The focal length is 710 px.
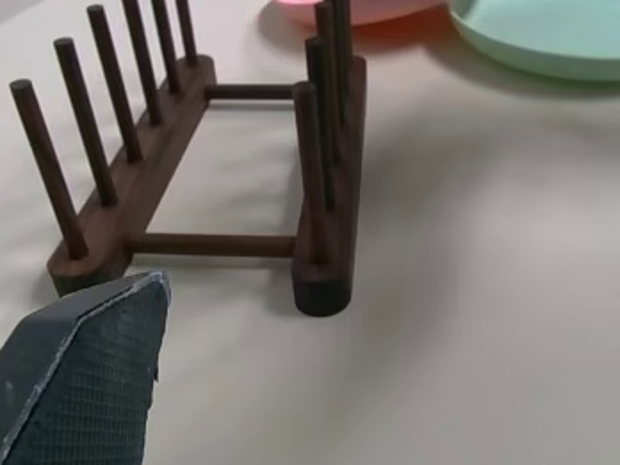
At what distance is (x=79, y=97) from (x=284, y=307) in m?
0.123

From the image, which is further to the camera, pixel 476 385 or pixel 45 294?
pixel 45 294

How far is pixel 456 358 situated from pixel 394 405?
3.2cm

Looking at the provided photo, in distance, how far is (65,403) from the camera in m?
0.071

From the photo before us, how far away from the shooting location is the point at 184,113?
400 millimetres

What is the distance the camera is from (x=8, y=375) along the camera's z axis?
0.231ft

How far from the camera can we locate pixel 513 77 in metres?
0.440

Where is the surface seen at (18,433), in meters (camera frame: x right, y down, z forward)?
(-0.026, 0.018, 0.063)

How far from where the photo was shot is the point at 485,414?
9.28 inches

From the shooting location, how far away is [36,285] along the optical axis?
31.3 centimetres

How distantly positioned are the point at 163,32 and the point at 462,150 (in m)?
0.181

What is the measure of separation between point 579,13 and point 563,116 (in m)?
0.159

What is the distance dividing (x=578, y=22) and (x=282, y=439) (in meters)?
0.398

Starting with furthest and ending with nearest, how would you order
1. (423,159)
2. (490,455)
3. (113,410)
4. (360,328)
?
(423,159)
(360,328)
(490,455)
(113,410)

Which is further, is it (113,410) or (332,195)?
(332,195)

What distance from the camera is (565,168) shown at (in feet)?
1.163

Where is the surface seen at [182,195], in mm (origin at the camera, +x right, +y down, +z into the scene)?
(-64, -19, 359)

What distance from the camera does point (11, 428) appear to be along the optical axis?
2.50 inches

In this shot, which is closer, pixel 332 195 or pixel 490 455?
pixel 490 455

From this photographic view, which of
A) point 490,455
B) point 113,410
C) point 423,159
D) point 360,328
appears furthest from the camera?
point 423,159

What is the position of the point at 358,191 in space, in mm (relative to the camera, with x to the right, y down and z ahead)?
(23, -19, 332)

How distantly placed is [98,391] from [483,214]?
0.890 feet

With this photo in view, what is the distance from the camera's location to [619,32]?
479mm
